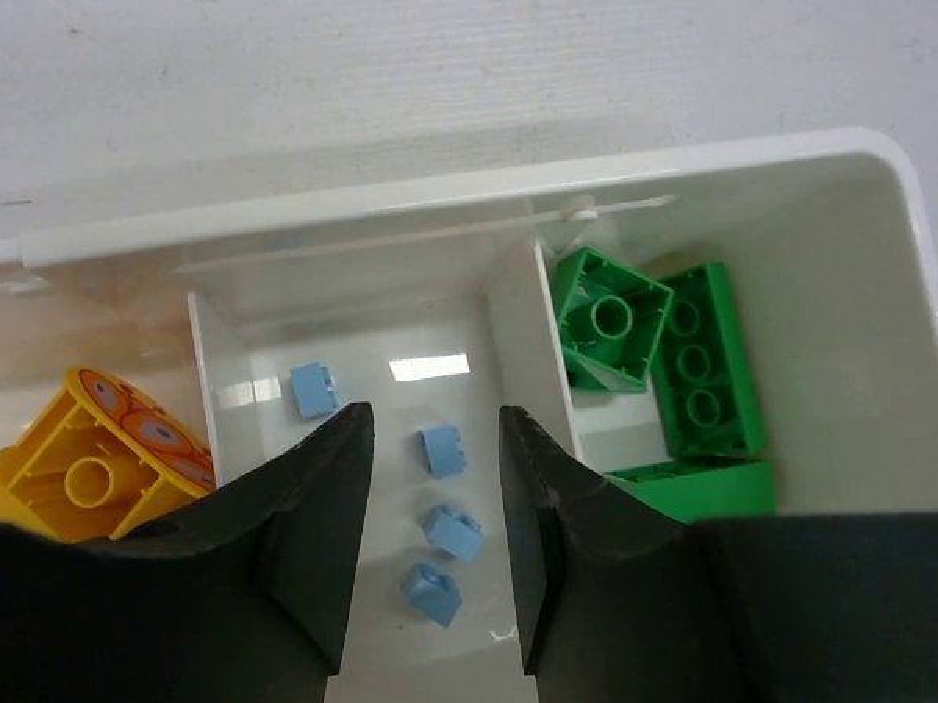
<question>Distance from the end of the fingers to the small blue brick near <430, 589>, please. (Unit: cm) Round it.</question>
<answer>7</answer>
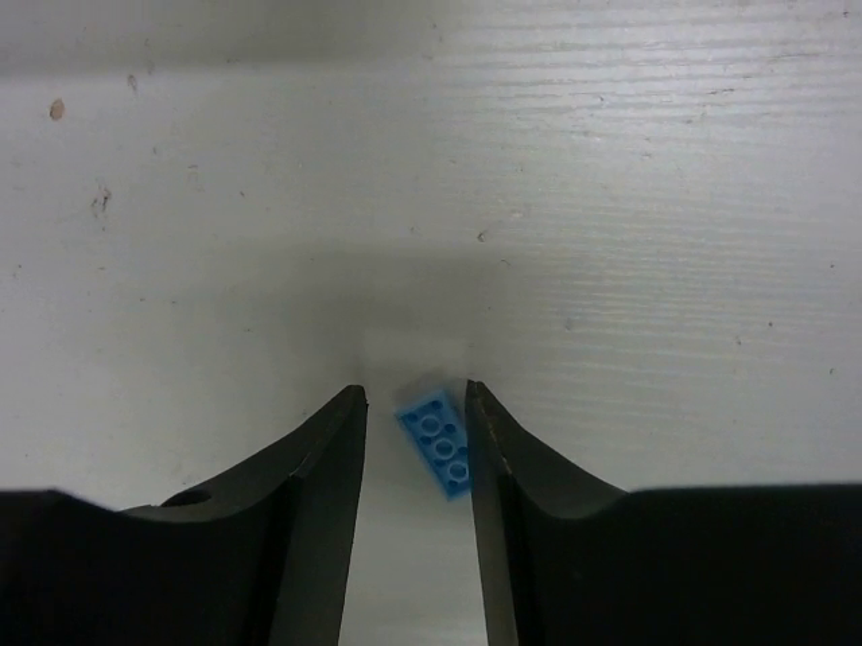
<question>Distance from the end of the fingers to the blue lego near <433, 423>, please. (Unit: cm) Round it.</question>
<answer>1</answer>
